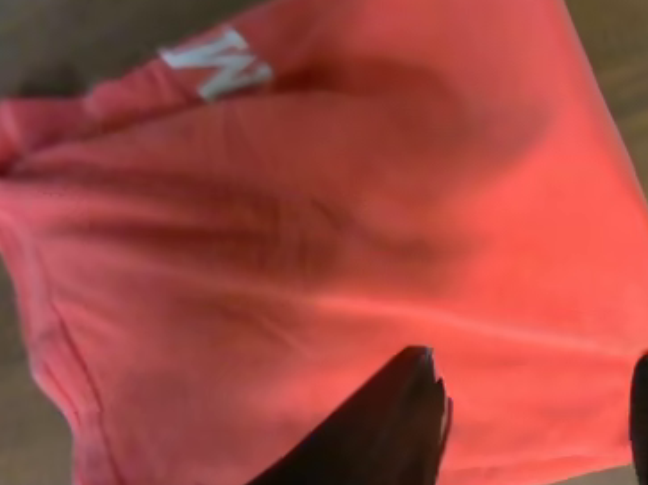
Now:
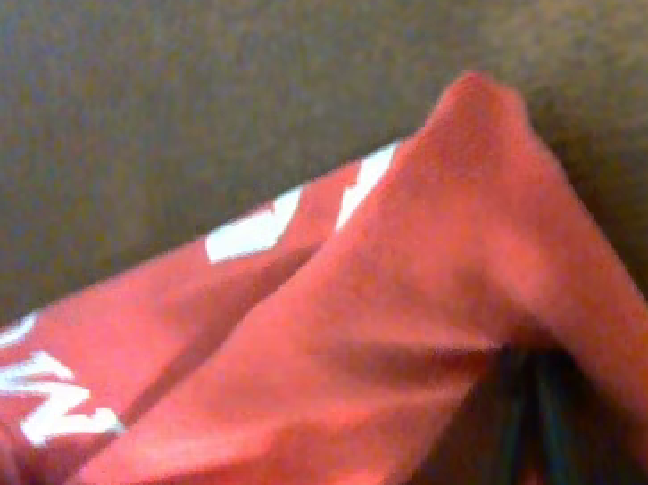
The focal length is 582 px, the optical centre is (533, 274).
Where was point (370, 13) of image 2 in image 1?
out of view
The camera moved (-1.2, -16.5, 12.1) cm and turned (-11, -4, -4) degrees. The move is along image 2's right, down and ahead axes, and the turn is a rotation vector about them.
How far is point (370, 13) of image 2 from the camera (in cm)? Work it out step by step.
In image 1: out of view, so can't triangulate
Estimated depth ≈ 9.3 cm
